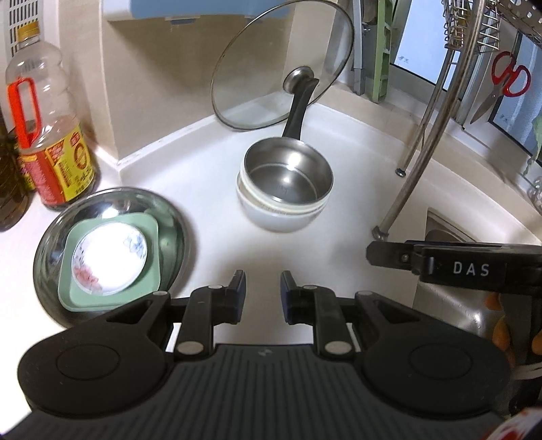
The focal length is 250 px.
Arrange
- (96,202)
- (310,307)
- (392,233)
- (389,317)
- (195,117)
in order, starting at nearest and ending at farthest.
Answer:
1. (389,317)
2. (310,307)
3. (96,202)
4. (392,233)
5. (195,117)

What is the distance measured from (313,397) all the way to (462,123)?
72.9 centimetres

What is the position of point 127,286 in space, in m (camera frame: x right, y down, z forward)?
(-0.157, 0.084, 0.250)

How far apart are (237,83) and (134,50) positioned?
252 millimetres

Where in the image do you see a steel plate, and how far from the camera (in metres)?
[176,220], 0.298 metres

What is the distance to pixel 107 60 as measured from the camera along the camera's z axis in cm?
22.5

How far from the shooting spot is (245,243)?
336 mm

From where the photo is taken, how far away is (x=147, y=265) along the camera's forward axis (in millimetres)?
276

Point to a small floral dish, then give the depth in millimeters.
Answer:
(108,257), 276 millimeters

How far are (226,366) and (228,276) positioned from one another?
25.0 centimetres

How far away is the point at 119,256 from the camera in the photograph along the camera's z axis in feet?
0.919

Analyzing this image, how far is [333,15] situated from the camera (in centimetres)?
44.1

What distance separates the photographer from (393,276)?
329mm

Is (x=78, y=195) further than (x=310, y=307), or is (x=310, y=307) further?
(x=78, y=195)

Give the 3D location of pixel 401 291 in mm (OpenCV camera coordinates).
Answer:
(196, 113, 311)

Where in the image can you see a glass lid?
(280, 64)

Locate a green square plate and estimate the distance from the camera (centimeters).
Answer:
(154, 237), 30.1 centimeters

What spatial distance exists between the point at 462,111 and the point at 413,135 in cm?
18.5

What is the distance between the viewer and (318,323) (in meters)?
0.073

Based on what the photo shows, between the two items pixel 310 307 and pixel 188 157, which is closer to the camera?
pixel 310 307

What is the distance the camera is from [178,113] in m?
0.388

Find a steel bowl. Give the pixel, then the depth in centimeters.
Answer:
(288, 176), 37.1 centimeters
